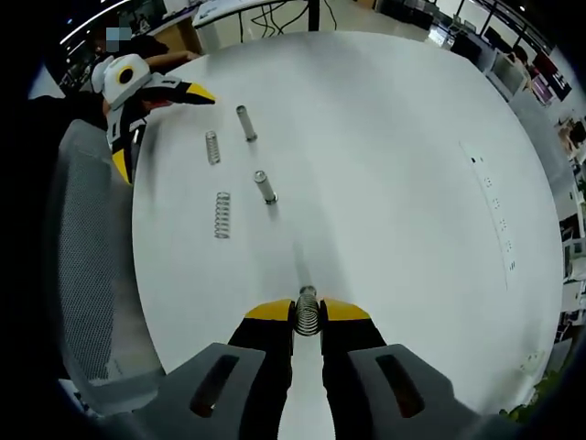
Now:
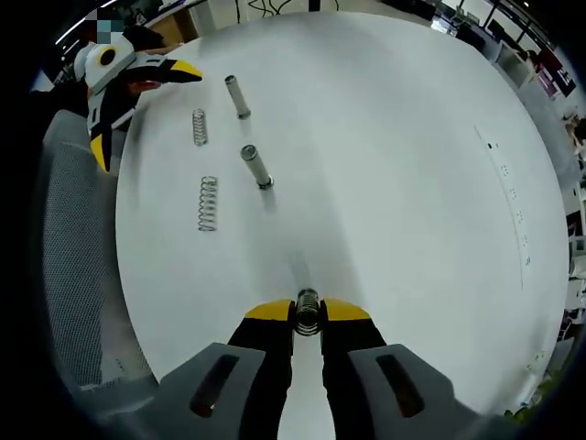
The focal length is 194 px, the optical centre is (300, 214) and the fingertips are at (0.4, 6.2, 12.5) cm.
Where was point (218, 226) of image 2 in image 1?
[230, 234]
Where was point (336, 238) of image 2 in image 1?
[332, 247]
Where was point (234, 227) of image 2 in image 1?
[244, 235]
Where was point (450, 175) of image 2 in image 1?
[434, 189]
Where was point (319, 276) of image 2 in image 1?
[317, 279]
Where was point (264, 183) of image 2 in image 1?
[270, 199]
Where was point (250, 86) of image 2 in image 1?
[255, 107]
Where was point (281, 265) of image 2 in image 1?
[283, 269]
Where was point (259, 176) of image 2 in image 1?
[266, 194]
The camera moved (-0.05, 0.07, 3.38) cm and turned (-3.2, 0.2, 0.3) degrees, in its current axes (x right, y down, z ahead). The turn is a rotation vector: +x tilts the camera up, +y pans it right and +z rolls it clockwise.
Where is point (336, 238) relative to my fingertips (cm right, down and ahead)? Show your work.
In image 1: (332, 247)
Lens distortion: small
With the camera's turn undone = (332, 247) rotated by (3.2, -0.2, -0.3) degrees = (331, 236)
Disparity in x = 331 - 336 = -5 px, too small to triangulate
Depth ≈ 16.3 cm
Right of the camera = (x - centre x) · depth / focal length = (336 - 300) · 16.3 / 194 = 3.0 cm
Down from the camera = (y - centre y) · depth / focal length = (238 - 214) · 16.3 / 194 = 2.0 cm
From the fingertips = (right, down, depth) - fingertips = (3.0, 2.0, 16.3) - (0.4, 6.2, 12.5) = (2.6, -4.2, 3.8) cm
Is that point where the fingertips would close? no
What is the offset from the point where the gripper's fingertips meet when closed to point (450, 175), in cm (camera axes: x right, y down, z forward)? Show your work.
In image 1: (434, 189)
Lens distortion: too large to triangulate
Depth ≈ 17.6 cm
Right of the camera ≈ 17.7 cm
Down from the camera ≈ -4.6 cm
From the fingertips = (right, down, depth) - fingertips = (17.7, -4.6, 17.6) - (0.4, 6.2, 12.5) = (17.3, -10.8, 5.1) cm
Is that point where the fingertips would close? no
